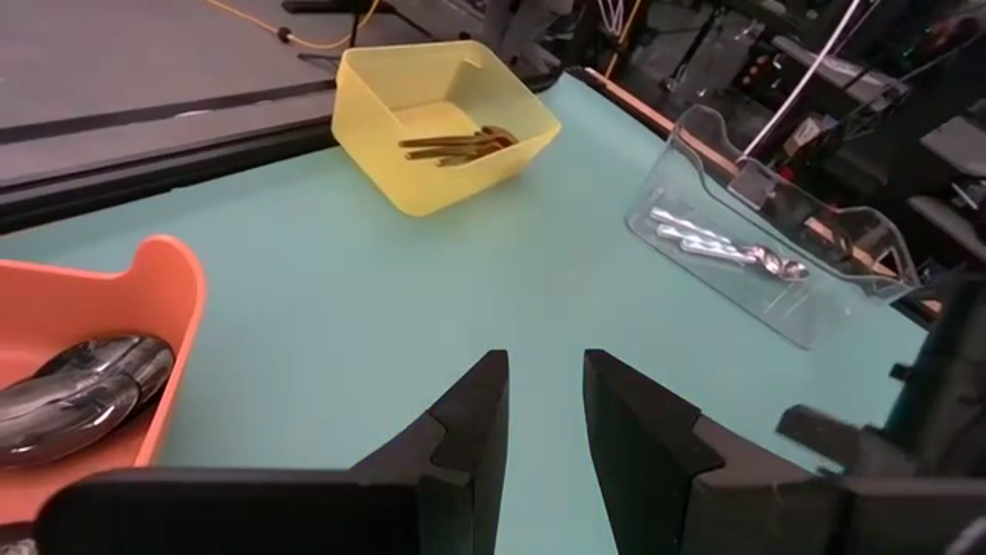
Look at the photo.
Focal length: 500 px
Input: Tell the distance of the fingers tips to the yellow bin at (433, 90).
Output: 44.7 cm
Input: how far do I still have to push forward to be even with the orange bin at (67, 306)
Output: 10.0 cm
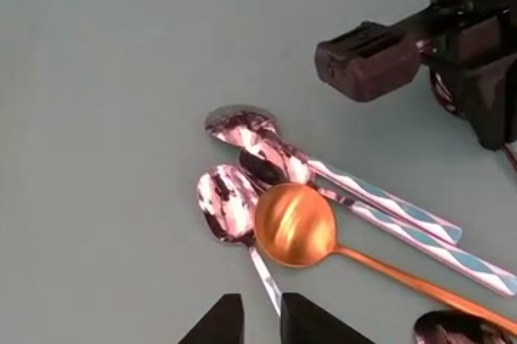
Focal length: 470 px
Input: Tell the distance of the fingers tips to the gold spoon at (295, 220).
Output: 16.0 cm
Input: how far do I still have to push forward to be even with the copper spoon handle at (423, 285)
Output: 13.8 cm
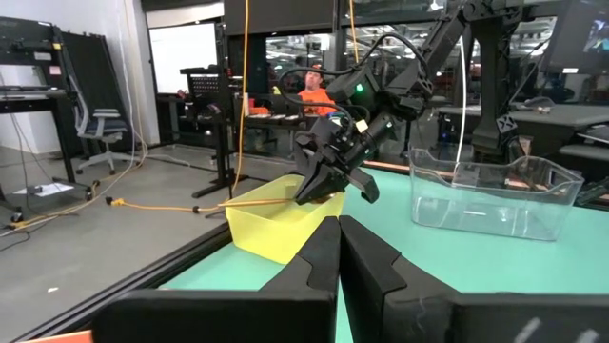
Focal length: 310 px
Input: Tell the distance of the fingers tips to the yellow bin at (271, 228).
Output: 31.3 cm
